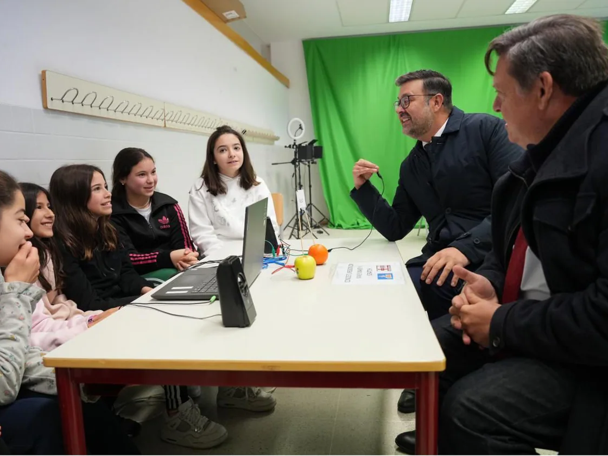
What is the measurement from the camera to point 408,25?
235 inches

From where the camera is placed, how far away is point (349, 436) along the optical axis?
171cm

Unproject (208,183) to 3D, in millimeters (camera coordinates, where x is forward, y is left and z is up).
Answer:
(2563, 547, 254)

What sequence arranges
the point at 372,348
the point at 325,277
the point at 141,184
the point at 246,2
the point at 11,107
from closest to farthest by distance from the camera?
the point at 372,348, the point at 325,277, the point at 11,107, the point at 141,184, the point at 246,2

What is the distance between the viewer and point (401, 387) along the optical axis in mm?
866

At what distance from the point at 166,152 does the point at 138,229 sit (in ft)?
2.77

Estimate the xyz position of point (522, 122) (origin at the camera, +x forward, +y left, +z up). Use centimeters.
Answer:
(103, -51, 25)

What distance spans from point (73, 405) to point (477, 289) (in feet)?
3.30

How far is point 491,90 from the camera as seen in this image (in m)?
6.00

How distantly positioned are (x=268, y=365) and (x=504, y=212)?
2.47ft

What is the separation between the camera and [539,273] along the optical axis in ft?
3.50

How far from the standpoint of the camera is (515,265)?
1127 millimetres

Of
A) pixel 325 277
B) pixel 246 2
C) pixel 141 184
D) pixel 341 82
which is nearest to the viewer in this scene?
pixel 325 277

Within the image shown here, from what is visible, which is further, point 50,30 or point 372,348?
point 50,30

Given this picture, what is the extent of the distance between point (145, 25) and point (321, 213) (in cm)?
430

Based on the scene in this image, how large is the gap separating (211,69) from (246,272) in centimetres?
300

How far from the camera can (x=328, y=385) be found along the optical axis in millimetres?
896

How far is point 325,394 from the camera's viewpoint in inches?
79.6

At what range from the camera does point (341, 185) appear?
6.68 metres

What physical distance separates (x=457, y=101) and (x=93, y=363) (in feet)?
20.5

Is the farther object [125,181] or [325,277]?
[125,181]

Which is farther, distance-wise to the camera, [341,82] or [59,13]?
[341,82]

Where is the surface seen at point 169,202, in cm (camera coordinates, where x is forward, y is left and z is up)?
(253, 76, 14)
